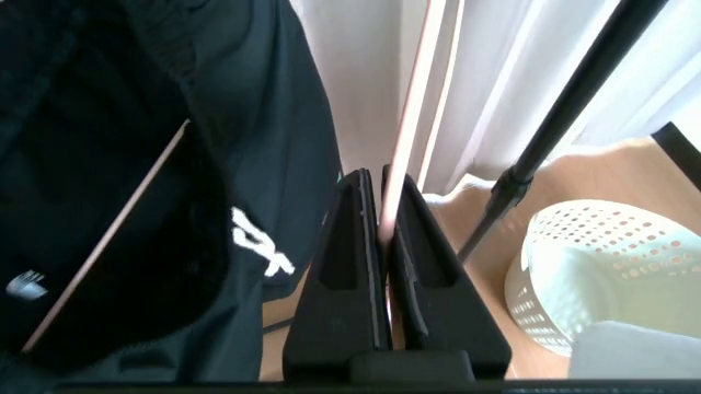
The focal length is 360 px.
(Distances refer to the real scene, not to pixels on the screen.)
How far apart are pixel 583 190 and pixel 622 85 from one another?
0.437 meters

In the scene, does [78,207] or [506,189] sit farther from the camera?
[506,189]

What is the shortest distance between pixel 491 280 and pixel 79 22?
1198 mm

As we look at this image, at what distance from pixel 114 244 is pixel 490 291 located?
3.660ft

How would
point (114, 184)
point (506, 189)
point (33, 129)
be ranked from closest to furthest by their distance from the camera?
point (33, 129) < point (114, 184) < point (506, 189)

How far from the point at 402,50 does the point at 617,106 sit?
852 mm

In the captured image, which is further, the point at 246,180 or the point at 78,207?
the point at 246,180

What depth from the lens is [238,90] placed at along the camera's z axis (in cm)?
27.4

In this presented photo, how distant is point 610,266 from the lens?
42.19 inches

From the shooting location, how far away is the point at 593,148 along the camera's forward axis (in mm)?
1295

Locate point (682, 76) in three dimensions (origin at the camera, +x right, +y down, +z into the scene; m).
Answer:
(0.919, -0.327, 0.983)

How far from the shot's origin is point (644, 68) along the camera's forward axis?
89.0 cm

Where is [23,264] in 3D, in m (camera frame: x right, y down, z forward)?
(-0.176, 0.037, 0.197)

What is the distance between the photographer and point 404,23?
1.679 feet

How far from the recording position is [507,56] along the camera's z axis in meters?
0.676

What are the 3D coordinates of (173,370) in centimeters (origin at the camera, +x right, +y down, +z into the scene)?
(-13.0, 13.1, 27.0)

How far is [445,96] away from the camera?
2.469 feet

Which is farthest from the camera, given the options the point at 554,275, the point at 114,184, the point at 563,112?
the point at 554,275

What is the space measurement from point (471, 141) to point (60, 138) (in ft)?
2.943

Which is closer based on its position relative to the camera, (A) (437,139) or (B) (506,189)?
(B) (506,189)

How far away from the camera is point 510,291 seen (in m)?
1.009

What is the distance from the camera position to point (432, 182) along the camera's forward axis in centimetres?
111.5

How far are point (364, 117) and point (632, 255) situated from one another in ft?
2.898
